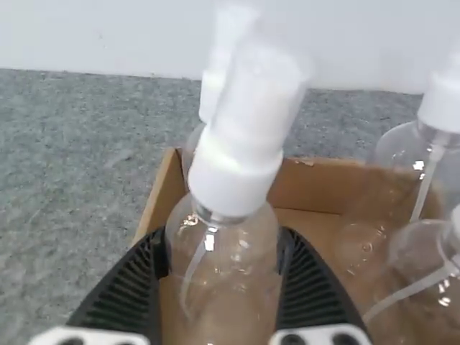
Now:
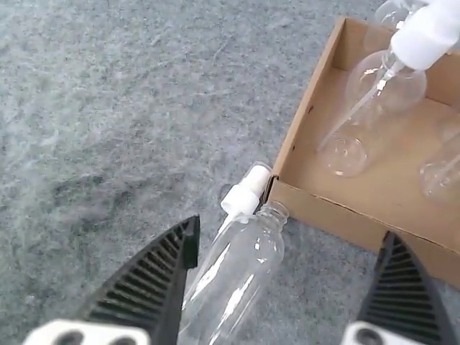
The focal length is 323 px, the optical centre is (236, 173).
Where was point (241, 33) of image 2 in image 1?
[71, 180]
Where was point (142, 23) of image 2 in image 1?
out of view
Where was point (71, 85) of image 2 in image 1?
out of view
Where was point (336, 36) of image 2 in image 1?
[163, 179]
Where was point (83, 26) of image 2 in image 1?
out of view
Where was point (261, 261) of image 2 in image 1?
out of view
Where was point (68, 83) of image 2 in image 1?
out of view
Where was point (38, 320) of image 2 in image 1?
out of view
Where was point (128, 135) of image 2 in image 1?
out of view
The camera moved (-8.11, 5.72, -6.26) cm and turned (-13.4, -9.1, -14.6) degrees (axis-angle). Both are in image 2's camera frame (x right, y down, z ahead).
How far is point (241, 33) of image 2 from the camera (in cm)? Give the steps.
In image 1: (71, 180)
Lens distortion: small
With the camera's turn undone = (71, 180) rotated by (13.4, 9.1, 14.6) degrees = (139, 71)
Disparity in x = 139 − 241 = -102 px
Pixels from centre = 139 − 236 = -97 px
Depth = (focal length × move right − pixels from centre × move ahead) ÷ disparity = (323 × (-8.11) − (-97) × (-6.26)) ÷ (-102) = (-2619.53 − 607.22) ÷ (-102) = -3226.75 ÷ (-102) = 31.6 cm
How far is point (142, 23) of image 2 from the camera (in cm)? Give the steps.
In image 1: out of view, so can't triangulate
Estimated depth ≈ 32.3 cm
